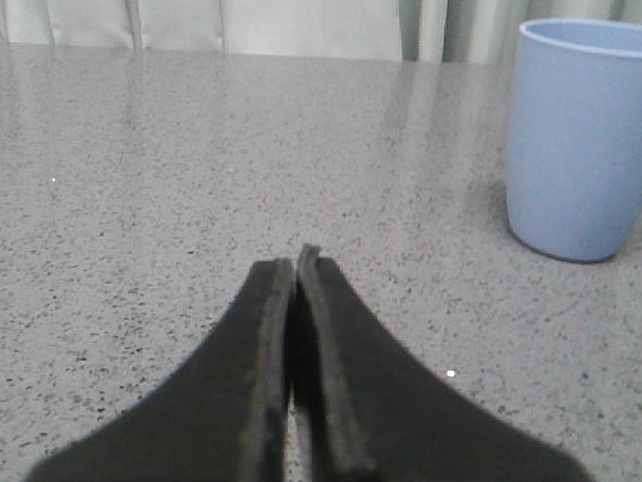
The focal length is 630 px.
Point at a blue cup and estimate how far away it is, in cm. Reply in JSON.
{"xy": [602, 87], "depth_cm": 26.5}
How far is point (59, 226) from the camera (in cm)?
32.0
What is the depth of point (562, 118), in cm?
28.1
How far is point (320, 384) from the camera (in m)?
0.081
